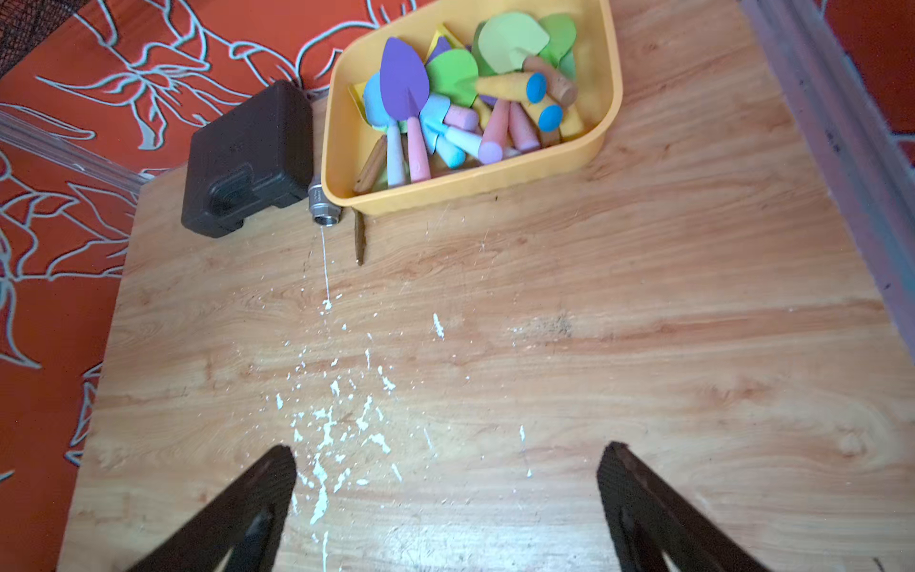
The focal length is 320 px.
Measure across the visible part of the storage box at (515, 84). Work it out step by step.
Physical size ≈ 36.4 cm
Endpoints: (325, 124), (619, 63)
Apparent size = √((619 - 325)² + (124 - 63)²) = 300 px
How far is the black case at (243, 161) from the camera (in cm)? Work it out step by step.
Physical size ≈ 23.9 cm
Endpoints: (185, 188), (312, 130)
Apparent size = √((312 - 185)² + (188 - 130)²) = 140 px
Distance from the camera = focal length · physical size / apparent size = 320 · 23.9 / 140 = 54.6 cm
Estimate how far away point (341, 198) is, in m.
0.425
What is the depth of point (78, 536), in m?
0.538
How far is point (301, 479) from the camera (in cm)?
40.2
